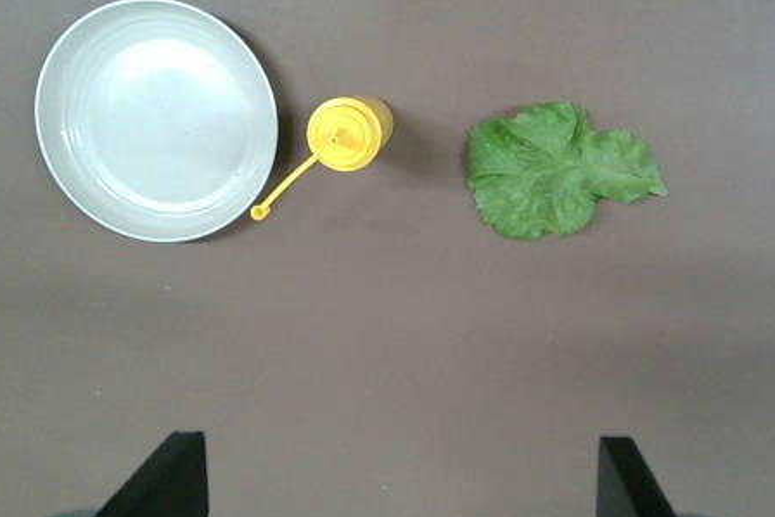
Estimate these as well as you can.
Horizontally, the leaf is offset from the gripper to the right.
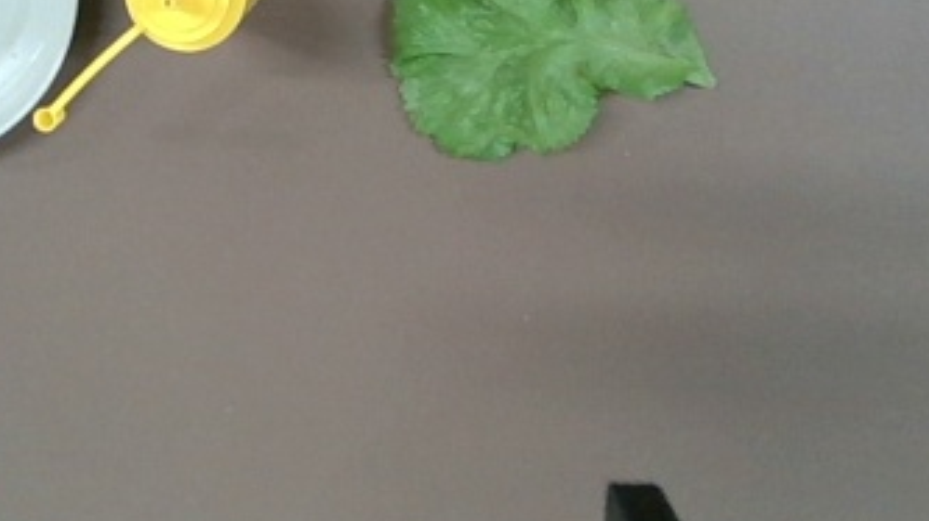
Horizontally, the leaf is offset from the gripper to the right.
